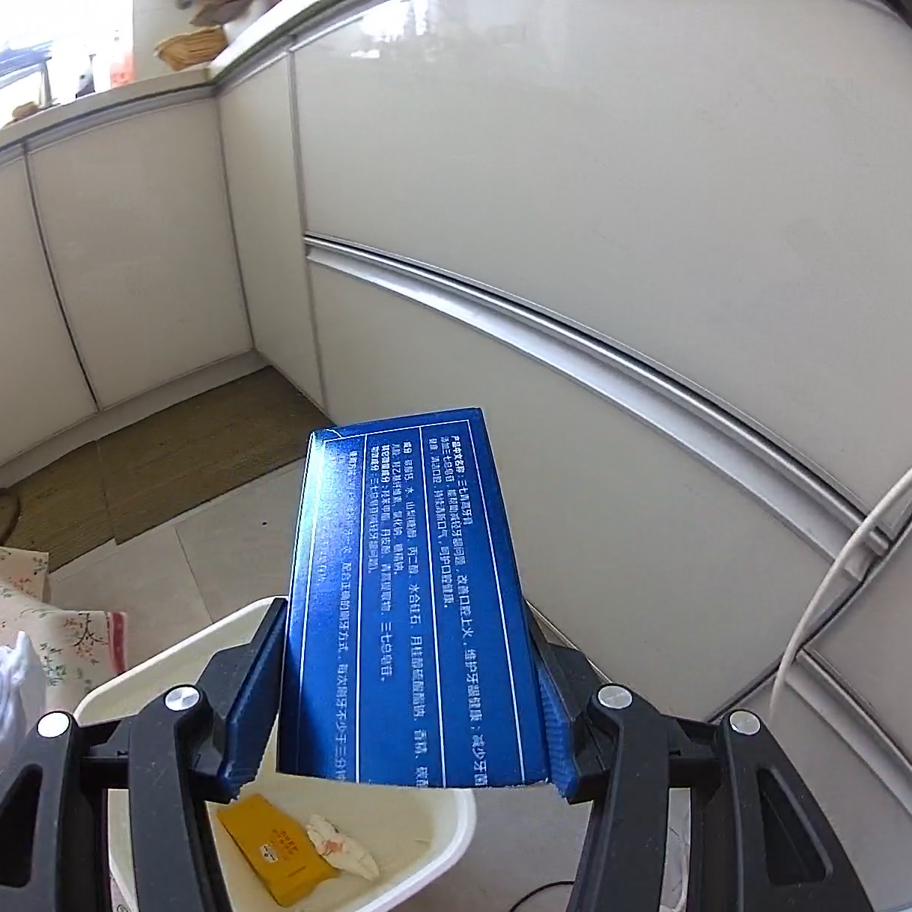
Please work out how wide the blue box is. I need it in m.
0.051
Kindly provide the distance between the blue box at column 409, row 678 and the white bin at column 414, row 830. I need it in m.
0.410
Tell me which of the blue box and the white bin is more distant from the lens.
white bin
